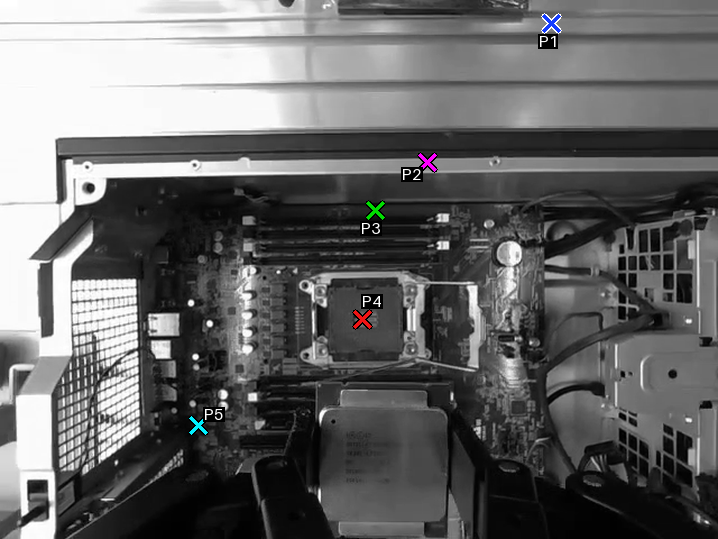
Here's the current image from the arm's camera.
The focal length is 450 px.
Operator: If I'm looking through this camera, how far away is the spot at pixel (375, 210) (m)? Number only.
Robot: 0.350
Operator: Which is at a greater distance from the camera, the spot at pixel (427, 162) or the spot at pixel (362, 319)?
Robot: spot at pixel (362, 319)
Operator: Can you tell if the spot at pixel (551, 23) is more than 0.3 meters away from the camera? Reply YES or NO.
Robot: YES
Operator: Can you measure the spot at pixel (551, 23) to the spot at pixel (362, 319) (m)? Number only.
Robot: 0.293
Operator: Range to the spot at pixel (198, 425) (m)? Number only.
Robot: 0.353
